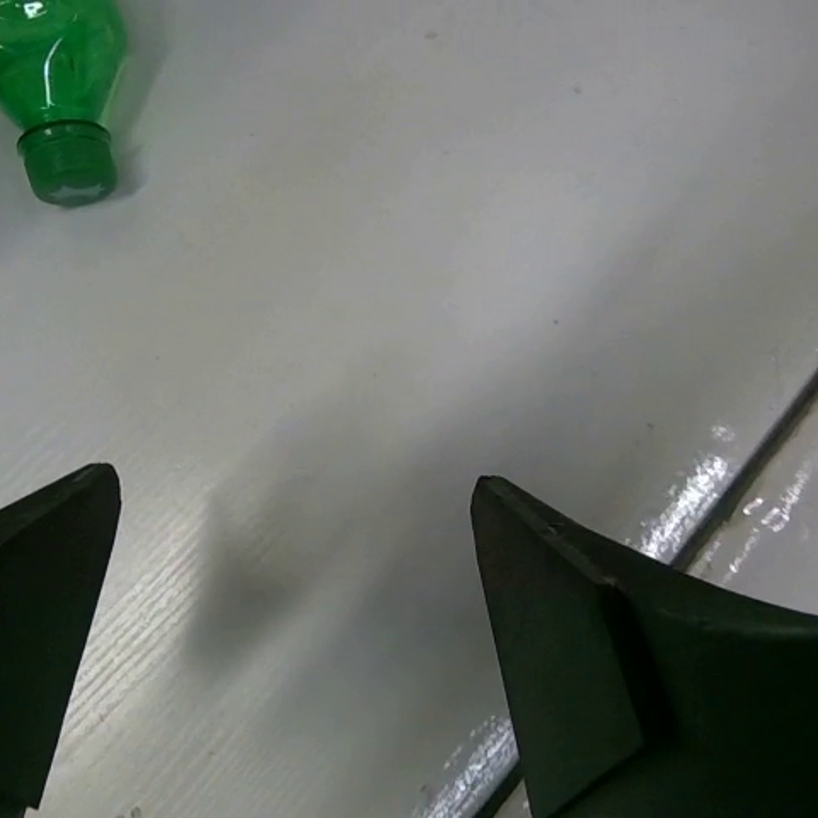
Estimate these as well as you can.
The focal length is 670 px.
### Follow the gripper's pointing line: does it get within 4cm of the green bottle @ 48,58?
No.

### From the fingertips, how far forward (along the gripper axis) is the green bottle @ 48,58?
6.0in.

